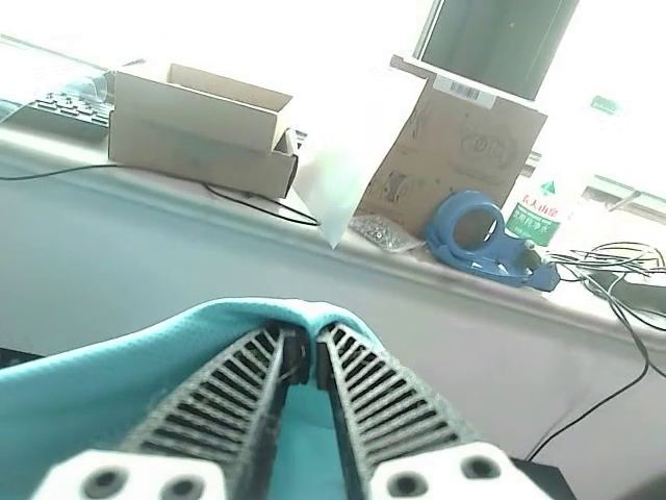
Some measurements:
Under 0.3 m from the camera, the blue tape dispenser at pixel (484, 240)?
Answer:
No
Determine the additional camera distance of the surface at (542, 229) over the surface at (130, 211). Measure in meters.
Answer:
0.078 m
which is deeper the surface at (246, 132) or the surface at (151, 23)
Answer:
The surface at (151, 23)
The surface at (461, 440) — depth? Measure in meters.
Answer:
0.084 m
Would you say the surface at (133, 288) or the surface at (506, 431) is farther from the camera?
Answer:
The surface at (506, 431)
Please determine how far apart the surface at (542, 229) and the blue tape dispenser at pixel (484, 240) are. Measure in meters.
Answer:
0.076 m
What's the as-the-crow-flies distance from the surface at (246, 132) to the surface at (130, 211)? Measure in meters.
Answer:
0.153 m
